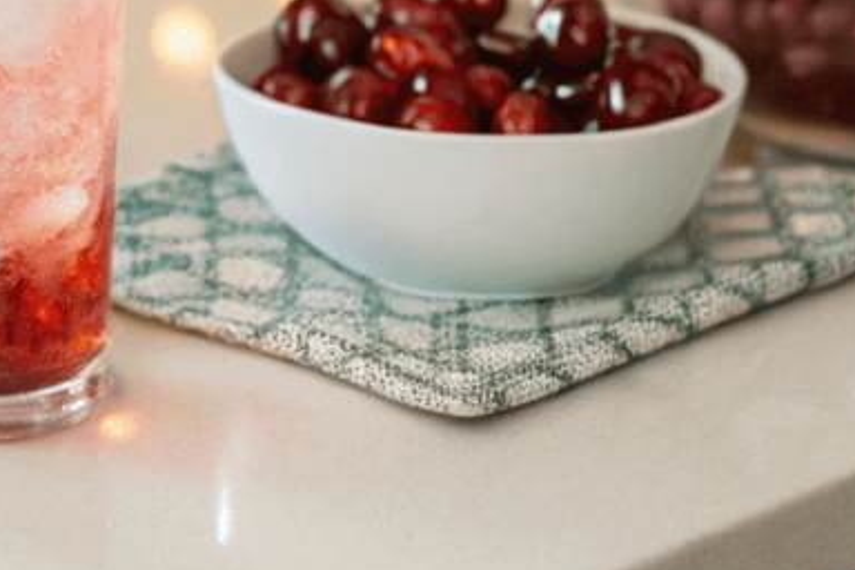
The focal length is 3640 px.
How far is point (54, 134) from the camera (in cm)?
85.4
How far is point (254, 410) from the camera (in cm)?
88.4
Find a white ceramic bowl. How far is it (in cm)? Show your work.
Position in the image: (479, 183)
Endpoints: (250, 174), (702, 188)
Apparent size = √((702 - 250)² + (188 - 174)²) = 452 px
Physical size ≈ 11.4 cm
Depth = focal length × physical size / apparent size = 3640 × 11.4 / 452 = 91.8 cm
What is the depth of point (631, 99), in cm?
92.1
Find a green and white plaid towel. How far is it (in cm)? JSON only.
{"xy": [470, 341], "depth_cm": 90.4}
